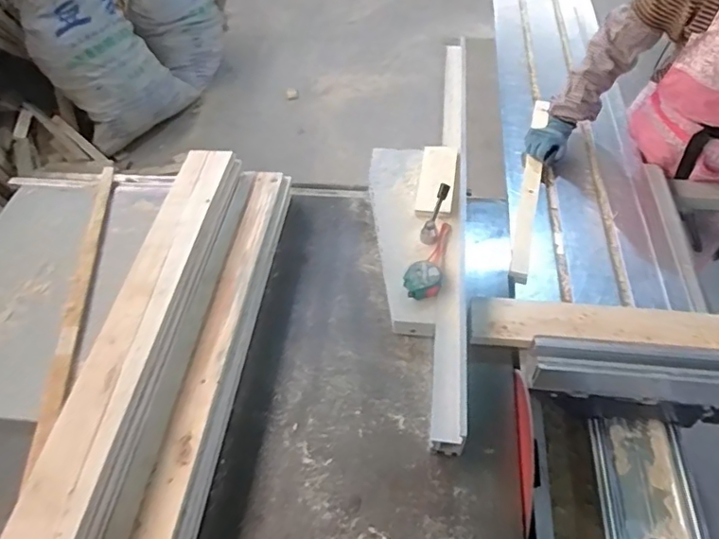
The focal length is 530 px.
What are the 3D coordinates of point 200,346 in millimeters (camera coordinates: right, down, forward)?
(-238, 115, 795)

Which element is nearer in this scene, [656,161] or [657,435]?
[657,435]

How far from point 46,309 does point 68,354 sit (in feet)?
0.33

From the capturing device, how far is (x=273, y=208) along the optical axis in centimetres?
100.0

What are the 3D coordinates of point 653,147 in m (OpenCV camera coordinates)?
(0.681, -0.282, 1.235)

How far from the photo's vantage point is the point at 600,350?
86.8 centimetres

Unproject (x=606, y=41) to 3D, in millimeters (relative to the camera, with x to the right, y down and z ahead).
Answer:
(513, -473, 1104)

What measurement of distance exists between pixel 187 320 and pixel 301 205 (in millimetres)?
376

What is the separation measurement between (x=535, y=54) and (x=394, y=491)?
48.24 inches

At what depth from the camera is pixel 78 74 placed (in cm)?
151.4

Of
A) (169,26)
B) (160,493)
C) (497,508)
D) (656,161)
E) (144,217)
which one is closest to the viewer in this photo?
(160,493)

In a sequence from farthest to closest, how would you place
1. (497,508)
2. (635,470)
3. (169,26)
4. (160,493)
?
(169,26)
(635,470)
(497,508)
(160,493)

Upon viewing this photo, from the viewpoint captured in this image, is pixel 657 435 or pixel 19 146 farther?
pixel 19 146

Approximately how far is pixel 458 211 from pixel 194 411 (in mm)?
592

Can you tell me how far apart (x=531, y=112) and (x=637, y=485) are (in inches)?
34.60

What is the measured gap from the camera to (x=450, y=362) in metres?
0.82

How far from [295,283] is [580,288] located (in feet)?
1.76

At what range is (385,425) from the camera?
2.692ft

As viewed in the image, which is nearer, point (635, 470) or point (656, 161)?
point (635, 470)

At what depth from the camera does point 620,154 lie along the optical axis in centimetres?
121.8

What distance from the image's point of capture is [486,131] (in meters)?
2.02

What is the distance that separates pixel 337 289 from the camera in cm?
98.8

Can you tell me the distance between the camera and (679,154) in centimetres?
120.4
